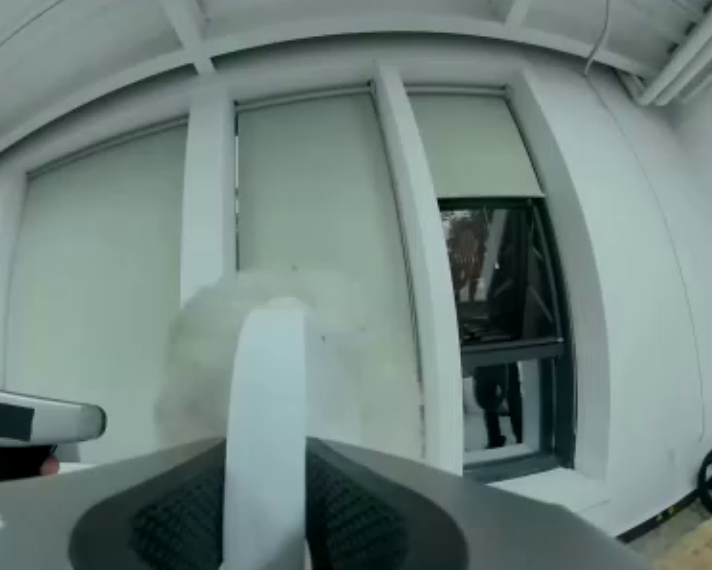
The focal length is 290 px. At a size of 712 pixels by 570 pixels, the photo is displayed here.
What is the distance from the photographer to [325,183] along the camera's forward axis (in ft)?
4.686

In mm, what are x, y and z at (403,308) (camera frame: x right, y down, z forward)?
(215, 101, 1320)

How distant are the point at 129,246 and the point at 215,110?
0.907m

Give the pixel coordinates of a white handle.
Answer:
(263, 457)

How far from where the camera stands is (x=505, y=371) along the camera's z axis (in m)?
1.540

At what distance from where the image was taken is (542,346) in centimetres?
144.7

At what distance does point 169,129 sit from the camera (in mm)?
1463

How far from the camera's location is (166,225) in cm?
132.4

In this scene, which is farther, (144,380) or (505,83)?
(505,83)

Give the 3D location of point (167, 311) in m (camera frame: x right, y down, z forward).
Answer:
(-0.919, 0.127, 1.226)

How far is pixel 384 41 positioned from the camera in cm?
146.7

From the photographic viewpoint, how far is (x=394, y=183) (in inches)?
56.84

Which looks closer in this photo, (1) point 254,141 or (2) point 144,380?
(2) point 144,380

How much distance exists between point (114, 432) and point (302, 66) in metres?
2.261

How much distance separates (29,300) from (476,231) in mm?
2850

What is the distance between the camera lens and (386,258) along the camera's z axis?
1.364 m

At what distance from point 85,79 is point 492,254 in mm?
2664

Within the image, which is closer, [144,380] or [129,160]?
[144,380]

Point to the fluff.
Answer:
[342, 361]
